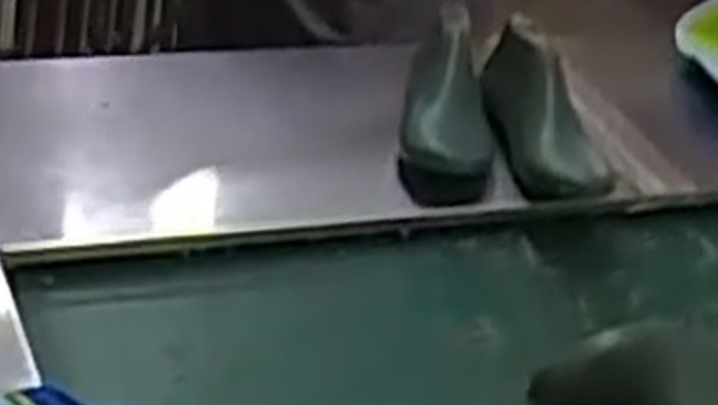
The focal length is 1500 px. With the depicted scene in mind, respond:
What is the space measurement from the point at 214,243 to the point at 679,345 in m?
0.307

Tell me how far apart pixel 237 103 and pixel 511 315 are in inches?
10.77

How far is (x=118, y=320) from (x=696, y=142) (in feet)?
1.776

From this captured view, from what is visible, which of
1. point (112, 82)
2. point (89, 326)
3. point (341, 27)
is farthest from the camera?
point (341, 27)

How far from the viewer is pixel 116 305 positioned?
94.6cm

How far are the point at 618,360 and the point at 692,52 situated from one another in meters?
0.522

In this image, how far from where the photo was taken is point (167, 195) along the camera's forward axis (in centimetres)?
104.7

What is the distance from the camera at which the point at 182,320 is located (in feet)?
3.116

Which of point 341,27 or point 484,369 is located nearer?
point 484,369

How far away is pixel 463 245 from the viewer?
1087 millimetres

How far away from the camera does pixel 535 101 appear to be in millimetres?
1174

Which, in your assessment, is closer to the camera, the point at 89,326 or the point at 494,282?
the point at 89,326

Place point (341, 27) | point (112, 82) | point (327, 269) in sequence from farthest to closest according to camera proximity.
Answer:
point (341, 27)
point (112, 82)
point (327, 269)

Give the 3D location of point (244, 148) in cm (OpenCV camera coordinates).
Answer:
(-8.3, -3.9, 108.4)

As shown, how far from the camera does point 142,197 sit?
3.480 ft

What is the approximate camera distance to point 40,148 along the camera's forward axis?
103.4 cm

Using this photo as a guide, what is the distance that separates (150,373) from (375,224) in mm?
232

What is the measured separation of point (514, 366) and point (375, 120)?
239 millimetres

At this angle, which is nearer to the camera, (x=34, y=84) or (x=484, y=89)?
(x=34, y=84)

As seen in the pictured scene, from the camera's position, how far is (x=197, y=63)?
122.3 cm

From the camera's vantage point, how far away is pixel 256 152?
1.076 metres

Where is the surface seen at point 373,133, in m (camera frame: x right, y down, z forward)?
(0.010, -0.051, 1.115)

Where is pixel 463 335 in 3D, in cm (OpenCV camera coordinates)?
(6.9, 8.8, 100.4)
